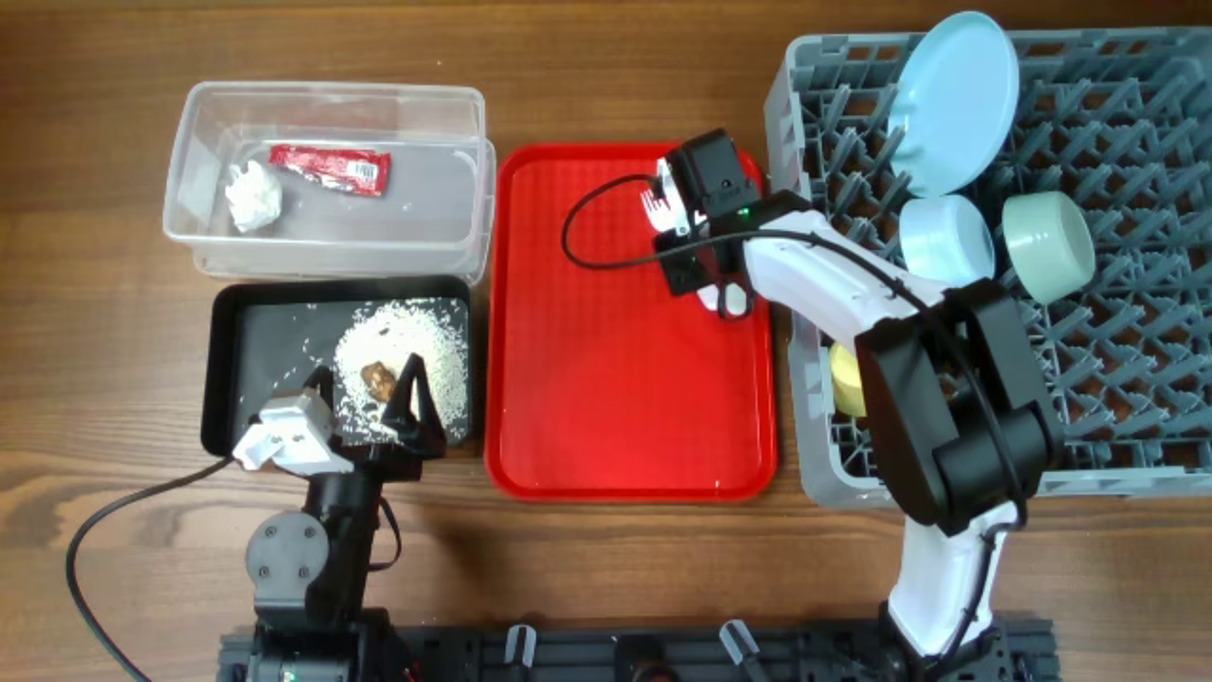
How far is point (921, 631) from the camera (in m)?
0.655
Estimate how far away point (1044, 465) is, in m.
0.514
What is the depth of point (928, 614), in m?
0.634
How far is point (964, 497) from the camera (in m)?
0.503
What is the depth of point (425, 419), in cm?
72.7
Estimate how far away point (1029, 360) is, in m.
0.502
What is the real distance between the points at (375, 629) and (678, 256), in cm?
44.0
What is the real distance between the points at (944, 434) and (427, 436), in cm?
39.3
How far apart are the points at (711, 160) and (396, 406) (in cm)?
33.1
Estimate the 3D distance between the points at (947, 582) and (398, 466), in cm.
41.6
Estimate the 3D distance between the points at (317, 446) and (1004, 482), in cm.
50.0
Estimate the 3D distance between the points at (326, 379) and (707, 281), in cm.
37.4
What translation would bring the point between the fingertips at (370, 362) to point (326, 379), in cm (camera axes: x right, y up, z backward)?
-4.3, -1.6, -1.7
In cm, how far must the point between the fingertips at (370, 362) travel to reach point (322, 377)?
4.9
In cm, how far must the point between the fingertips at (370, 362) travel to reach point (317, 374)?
4.9
